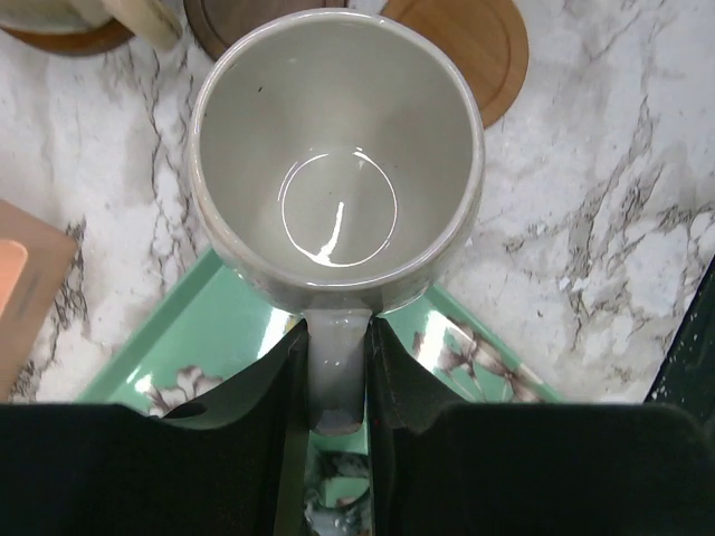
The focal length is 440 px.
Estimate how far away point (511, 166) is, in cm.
26.1
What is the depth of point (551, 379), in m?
0.284
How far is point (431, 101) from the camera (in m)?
0.132
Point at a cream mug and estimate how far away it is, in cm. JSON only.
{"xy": [336, 136], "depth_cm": 16.4}
